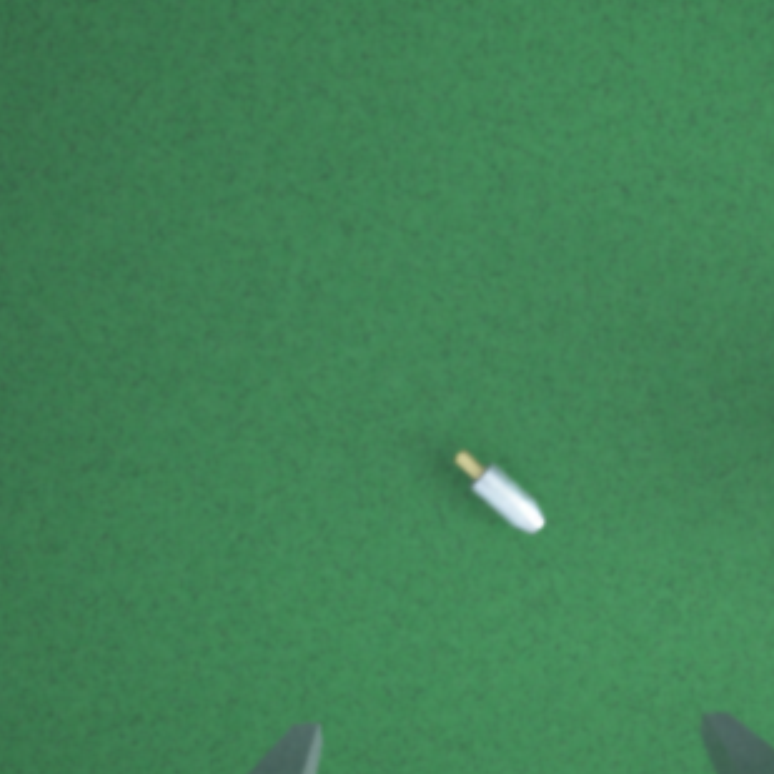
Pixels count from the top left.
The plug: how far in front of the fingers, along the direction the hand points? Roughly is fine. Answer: 10 cm in the pointing direction.
